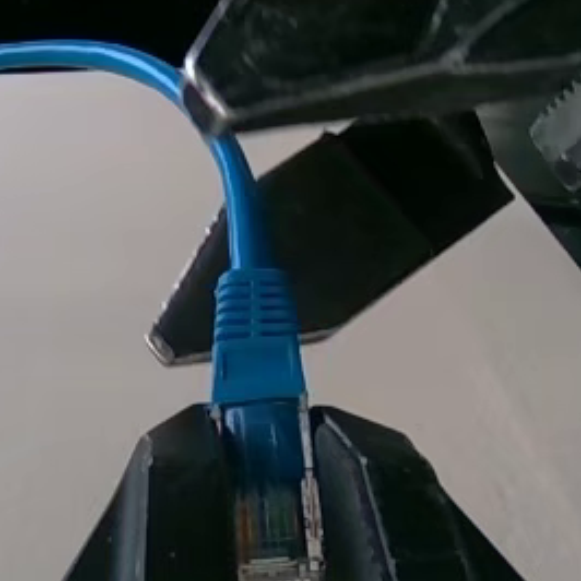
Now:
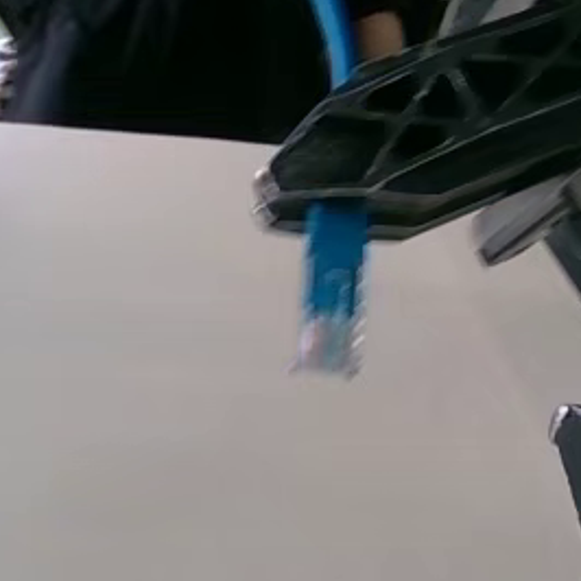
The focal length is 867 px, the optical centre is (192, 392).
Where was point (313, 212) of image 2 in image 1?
moved
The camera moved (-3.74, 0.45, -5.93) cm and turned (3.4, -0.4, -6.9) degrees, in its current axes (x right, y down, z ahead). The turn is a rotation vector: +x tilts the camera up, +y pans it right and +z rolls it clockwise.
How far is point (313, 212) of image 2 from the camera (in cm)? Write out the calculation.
Same point in image 1: it moved, so can't triangulate
Estimated depth ≈ 13.9 cm
